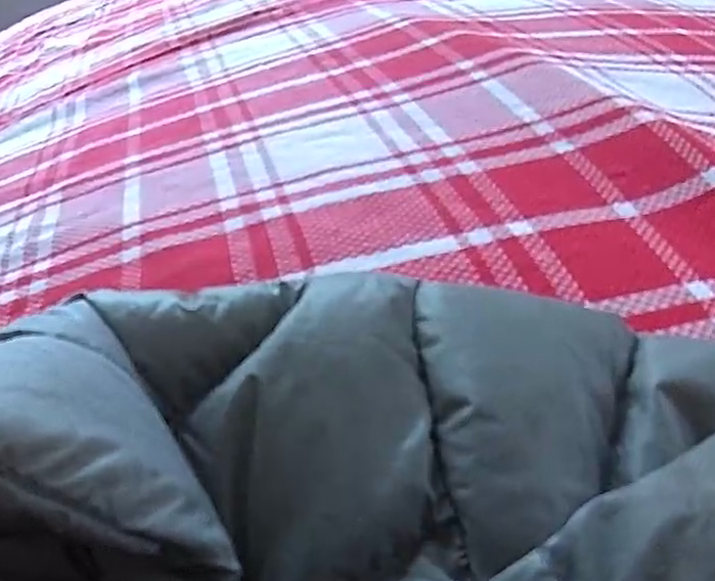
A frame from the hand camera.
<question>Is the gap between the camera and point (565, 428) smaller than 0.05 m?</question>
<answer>No</answer>
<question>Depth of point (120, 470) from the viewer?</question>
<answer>I'd say 0.089 m.</answer>
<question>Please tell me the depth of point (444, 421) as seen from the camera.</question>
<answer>About 0.116 m.</answer>
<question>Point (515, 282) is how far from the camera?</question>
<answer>Roughly 0.168 m.</answer>
